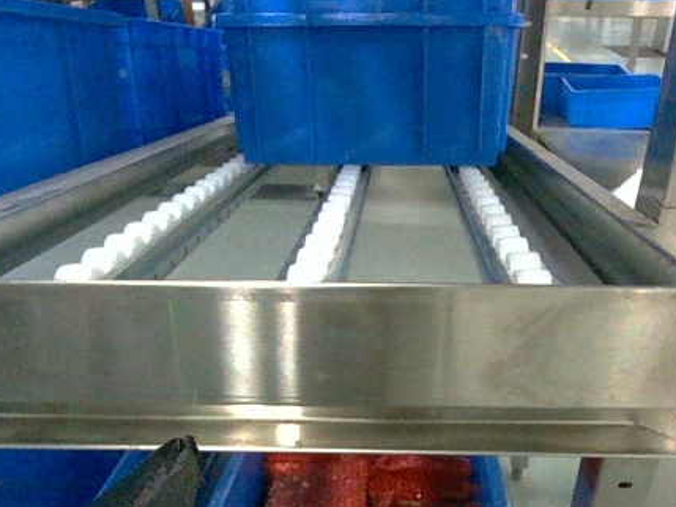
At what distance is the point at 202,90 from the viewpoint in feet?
3.530

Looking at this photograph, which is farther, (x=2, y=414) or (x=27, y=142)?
(x=27, y=142)

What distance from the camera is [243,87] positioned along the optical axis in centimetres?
77.7

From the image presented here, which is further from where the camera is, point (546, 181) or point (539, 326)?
point (546, 181)

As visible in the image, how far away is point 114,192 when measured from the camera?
632 millimetres

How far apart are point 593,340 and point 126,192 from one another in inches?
19.82

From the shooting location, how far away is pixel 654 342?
290mm

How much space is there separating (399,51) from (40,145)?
38.8 cm

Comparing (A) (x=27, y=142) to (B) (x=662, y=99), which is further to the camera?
(A) (x=27, y=142)

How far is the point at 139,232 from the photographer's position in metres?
0.483

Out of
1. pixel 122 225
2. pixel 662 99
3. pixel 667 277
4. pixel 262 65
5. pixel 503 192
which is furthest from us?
pixel 262 65

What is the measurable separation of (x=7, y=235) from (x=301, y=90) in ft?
1.304

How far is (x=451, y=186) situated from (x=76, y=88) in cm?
43.1

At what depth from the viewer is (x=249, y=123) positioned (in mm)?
794

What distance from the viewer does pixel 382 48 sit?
742 millimetres

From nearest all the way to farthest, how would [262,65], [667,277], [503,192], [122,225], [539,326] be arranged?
[539,326] < [667,277] < [122,225] < [503,192] < [262,65]

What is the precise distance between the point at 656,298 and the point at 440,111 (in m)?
0.511

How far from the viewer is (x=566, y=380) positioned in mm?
303

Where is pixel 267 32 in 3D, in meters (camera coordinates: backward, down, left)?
(-0.752, -0.249, 0.078)

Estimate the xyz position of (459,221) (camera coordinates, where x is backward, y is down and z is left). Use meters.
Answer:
(-0.651, -0.033, -0.125)

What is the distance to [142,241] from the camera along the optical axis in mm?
483

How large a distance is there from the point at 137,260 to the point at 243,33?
1.279ft

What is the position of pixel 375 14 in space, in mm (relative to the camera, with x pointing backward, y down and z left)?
(-724, -262, -43)
